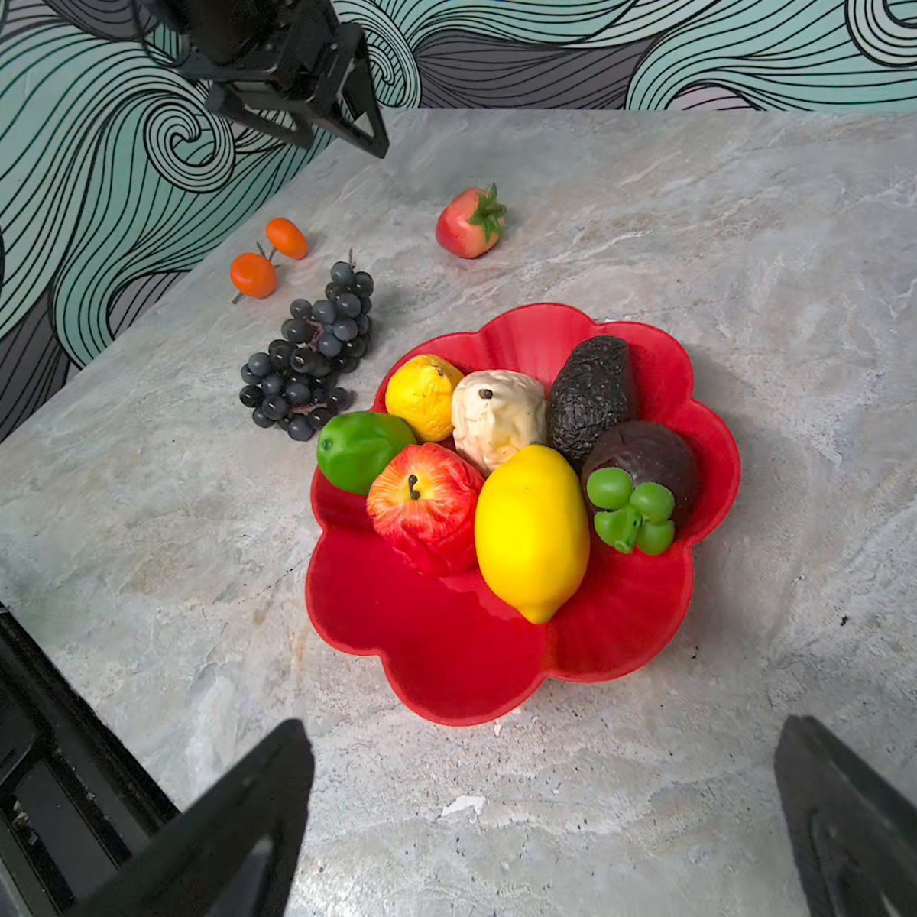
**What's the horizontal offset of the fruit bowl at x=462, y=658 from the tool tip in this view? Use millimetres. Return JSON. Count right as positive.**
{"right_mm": -40}

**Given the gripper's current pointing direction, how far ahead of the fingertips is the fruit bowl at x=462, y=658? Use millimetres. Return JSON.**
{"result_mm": 135}

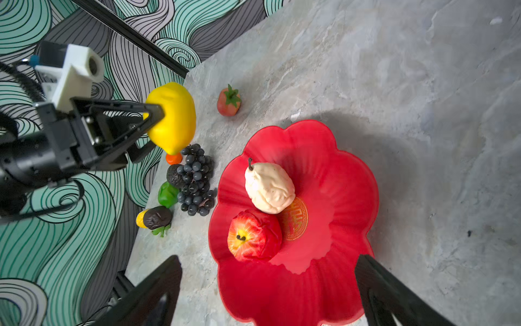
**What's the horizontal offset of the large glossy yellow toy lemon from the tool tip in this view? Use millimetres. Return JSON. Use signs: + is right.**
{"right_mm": -114}

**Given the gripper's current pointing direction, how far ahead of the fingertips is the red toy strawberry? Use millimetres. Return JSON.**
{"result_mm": 370}

